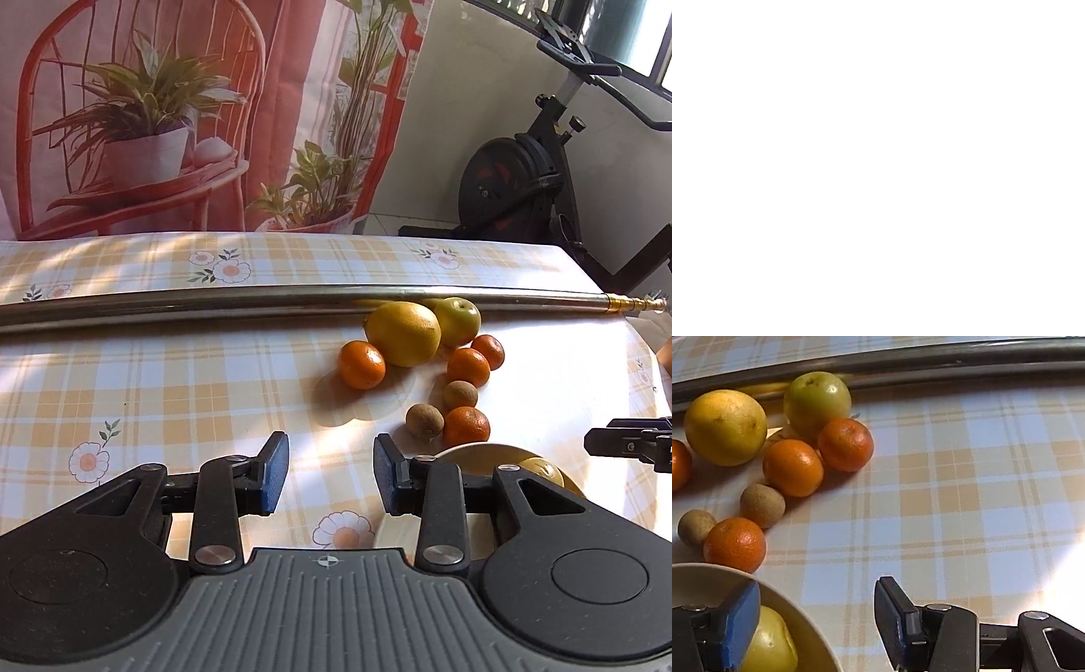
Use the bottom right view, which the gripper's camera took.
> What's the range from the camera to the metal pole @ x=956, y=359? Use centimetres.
31 cm
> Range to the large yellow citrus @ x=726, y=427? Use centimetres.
27 cm
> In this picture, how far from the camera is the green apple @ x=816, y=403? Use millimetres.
287 mm
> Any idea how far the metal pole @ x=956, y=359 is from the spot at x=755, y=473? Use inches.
7 in
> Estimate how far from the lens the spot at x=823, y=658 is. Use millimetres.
201 mm
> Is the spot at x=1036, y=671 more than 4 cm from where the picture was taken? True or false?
true
